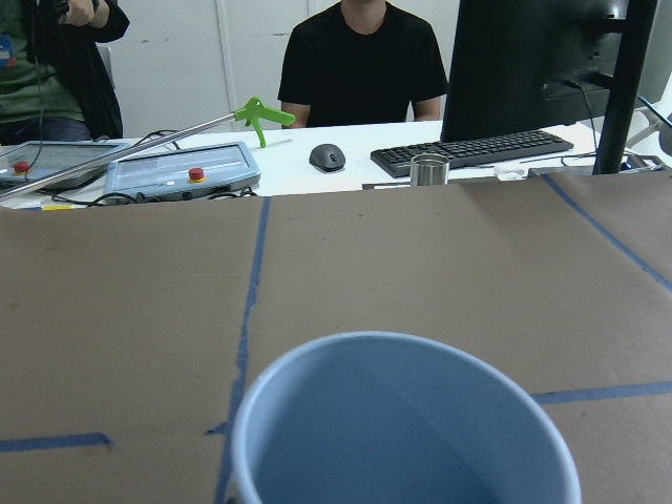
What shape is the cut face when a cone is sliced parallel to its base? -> A circle
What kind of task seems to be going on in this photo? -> Robot handling of tabletop objects
Please compare the point at (91, 318) and the metal cup at (429, 169) and say which is nearer to the camera. -> the point at (91, 318)
Depth ordering question: the point at (416, 75) in front of the keyboard at (473, 152) relative to the camera? -> no
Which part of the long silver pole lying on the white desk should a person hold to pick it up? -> Hold it by the green handle at its end.
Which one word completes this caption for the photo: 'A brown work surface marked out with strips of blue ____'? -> Tape
Find the real distance, not the image one, between the keyboard at (473, 152) and the point at (466, 244). Spell it out. -> twenty-two inches
